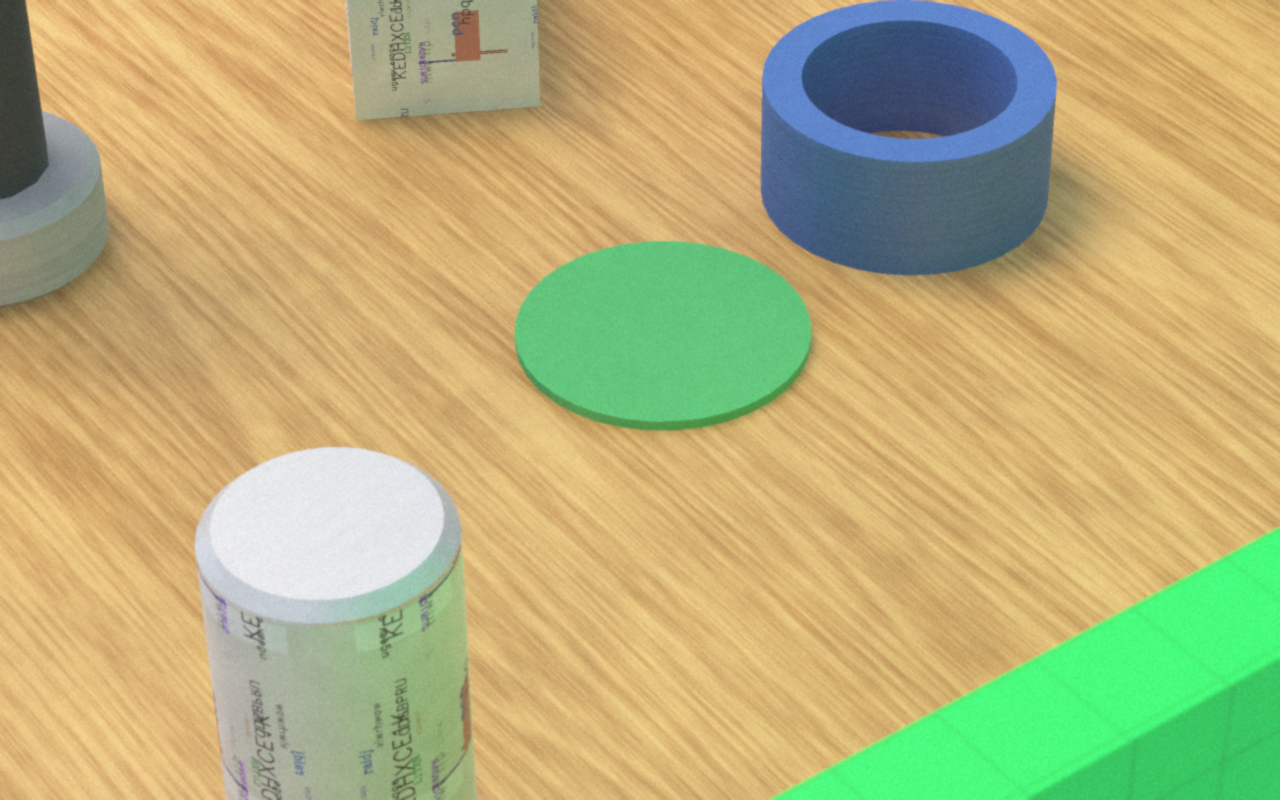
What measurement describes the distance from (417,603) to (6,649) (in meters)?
0.254

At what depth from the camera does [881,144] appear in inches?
45.46

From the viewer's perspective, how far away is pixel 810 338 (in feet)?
3.747

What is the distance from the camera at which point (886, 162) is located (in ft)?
3.766

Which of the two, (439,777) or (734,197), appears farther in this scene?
(734,197)

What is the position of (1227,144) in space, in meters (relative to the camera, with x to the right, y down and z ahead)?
(0.215, -0.094, 1.237)

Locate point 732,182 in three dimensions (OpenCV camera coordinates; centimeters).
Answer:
(3.4, -7.9, 122.2)

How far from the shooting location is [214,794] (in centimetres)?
98.2

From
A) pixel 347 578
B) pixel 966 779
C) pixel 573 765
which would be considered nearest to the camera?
pixel 966 779

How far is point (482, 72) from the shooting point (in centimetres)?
124.8

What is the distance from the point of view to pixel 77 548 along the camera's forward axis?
3.503 ft

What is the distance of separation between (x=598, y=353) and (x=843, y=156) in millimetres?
109

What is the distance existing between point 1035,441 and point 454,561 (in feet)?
1.067

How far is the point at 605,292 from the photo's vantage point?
1.164 meters

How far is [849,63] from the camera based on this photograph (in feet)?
4.008

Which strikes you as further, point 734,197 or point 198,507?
point 734,197

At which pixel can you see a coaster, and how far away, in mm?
(663, 335), 1144 mm

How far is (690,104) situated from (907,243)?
13.2 cm
